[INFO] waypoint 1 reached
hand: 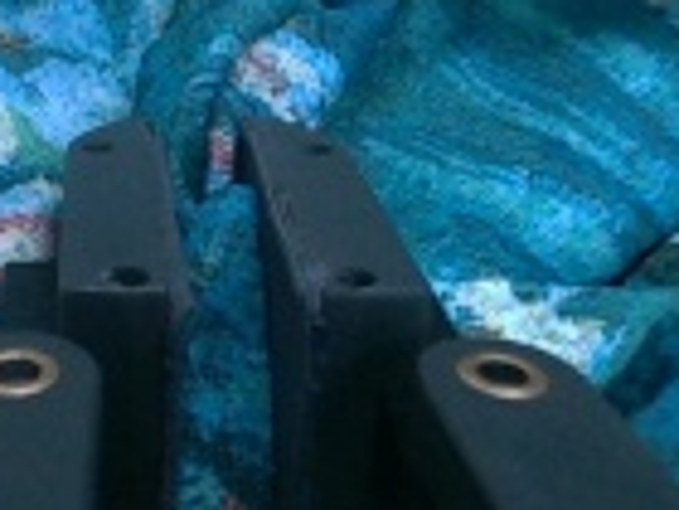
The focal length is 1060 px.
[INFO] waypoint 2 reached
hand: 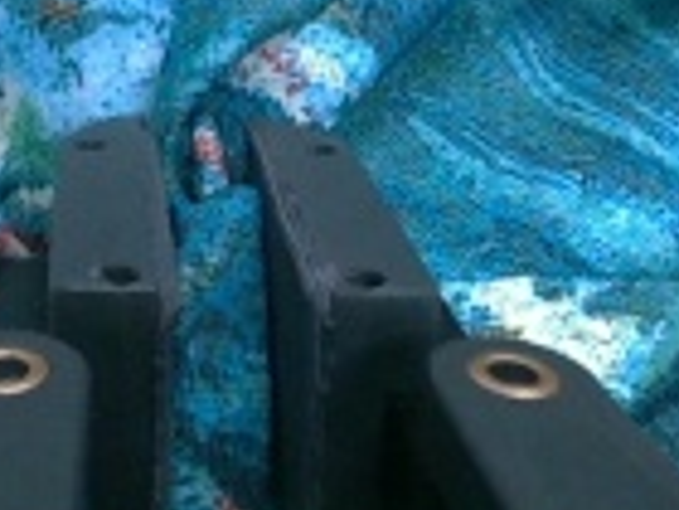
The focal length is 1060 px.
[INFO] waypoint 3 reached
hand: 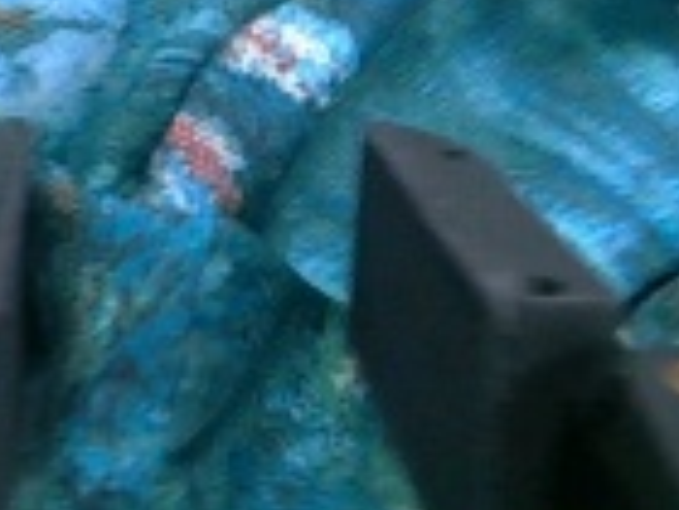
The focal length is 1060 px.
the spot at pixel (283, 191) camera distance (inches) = 4.0
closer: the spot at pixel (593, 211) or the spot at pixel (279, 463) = spot at pixel (279, 463)
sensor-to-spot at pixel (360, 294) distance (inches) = 3.8
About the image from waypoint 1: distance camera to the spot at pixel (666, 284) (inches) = 5.6
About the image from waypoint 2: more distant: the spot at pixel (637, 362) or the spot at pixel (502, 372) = spot at pixel (637, 362)
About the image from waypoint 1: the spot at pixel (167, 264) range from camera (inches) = 3.1
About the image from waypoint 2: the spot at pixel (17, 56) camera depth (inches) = 3.4
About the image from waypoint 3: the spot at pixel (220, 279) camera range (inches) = 3.9
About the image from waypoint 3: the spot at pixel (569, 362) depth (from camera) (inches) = 3.0
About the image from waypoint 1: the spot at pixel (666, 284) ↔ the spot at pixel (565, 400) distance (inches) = 2.9
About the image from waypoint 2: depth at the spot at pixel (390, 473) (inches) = 3.2
